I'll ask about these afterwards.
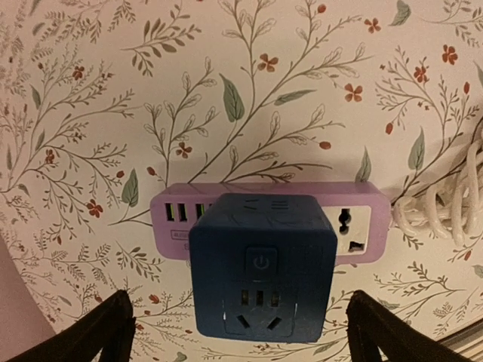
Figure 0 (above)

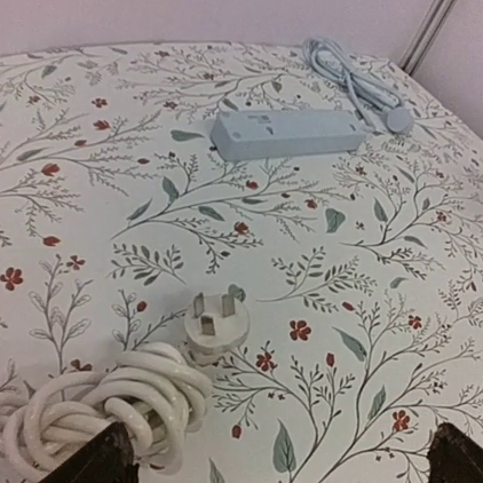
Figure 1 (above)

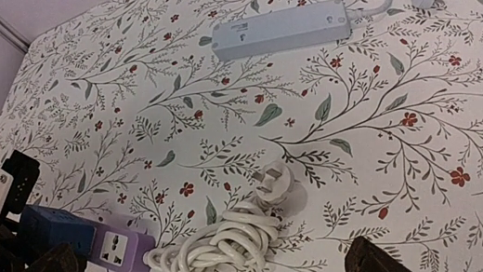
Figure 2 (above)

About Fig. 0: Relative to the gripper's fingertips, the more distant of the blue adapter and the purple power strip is the purple power strip.
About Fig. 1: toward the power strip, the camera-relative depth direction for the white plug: farther
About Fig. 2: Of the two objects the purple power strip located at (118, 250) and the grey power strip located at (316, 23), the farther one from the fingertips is the grey power strip.
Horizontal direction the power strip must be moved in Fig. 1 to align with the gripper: right.
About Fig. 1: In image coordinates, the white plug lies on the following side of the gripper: left.
